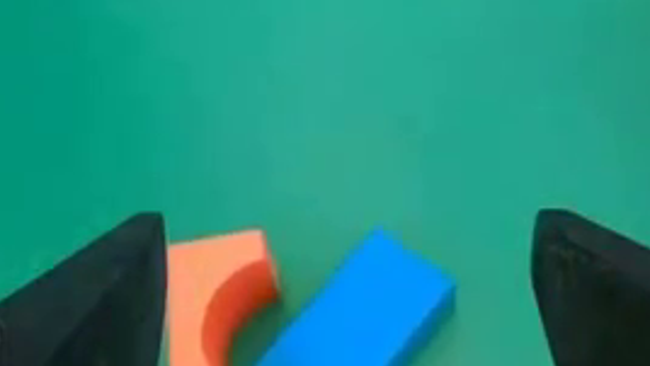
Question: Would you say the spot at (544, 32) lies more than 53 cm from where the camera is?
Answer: no

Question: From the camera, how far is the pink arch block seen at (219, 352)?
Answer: 22.8 cm

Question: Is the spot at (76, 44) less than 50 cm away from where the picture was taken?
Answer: yes

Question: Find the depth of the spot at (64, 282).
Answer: 8.0 cm

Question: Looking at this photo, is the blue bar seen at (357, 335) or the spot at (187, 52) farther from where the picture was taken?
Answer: the spot at (187, 52)

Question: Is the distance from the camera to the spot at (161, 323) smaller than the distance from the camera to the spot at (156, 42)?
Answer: yes

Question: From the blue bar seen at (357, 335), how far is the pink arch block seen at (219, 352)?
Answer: 4.0 cm

